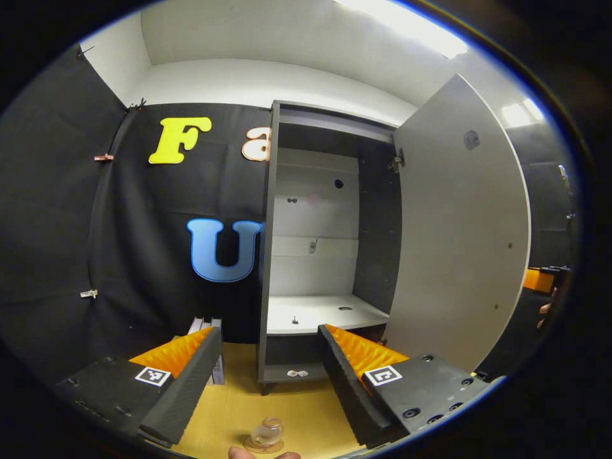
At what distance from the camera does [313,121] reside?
0.456 metres

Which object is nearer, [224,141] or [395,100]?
[224,141]

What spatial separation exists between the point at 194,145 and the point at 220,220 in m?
0.423

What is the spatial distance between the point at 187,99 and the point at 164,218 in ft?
2.506

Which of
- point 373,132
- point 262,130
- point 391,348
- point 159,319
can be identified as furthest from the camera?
point 262,130

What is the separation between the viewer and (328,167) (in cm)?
73.3

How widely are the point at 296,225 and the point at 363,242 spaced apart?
25.0cm

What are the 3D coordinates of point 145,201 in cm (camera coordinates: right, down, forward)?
(-66.9, -14.4, 66.0)

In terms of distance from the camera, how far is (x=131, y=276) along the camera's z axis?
623 millimetres

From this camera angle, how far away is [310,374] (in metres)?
0.459

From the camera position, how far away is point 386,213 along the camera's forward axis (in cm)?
58.6

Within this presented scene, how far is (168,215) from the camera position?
2.297 feet

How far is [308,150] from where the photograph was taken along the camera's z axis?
702mm

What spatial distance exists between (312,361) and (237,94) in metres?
1.432

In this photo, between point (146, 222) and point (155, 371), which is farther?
point (146, 222)

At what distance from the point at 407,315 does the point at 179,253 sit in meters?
0.841

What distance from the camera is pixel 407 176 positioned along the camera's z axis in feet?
1.586

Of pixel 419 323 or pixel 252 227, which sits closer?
pixel 419 323

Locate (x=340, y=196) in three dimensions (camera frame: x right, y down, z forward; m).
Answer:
(0.131, -0.136, 0.741)

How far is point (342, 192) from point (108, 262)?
1.047 m

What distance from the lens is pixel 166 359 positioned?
0.237 feet

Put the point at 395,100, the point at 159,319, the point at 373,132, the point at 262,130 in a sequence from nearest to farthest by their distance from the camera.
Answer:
the point at 373,132
the point at 159,319
the point at 262,130
the point at 395,100

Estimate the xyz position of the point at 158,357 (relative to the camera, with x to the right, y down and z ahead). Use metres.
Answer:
(-0.079, 0.085, 0.071)
